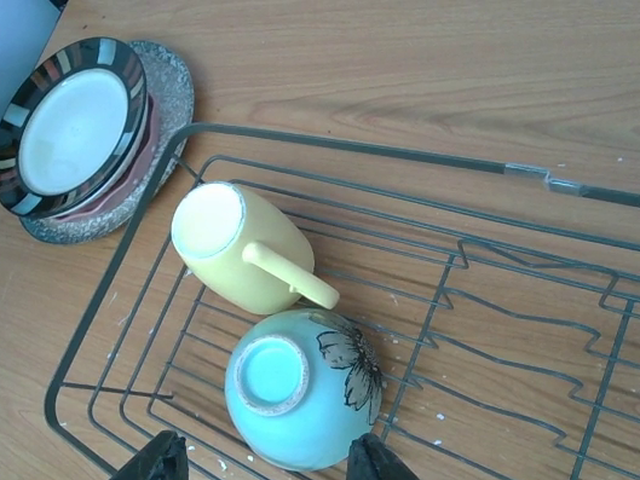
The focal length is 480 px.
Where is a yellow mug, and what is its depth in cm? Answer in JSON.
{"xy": [231, 236], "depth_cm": 30.1}
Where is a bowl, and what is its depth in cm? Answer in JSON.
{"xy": [304, 380], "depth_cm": 29.6}
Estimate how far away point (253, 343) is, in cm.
31.8
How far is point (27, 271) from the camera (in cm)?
57.0
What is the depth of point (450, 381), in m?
0.338
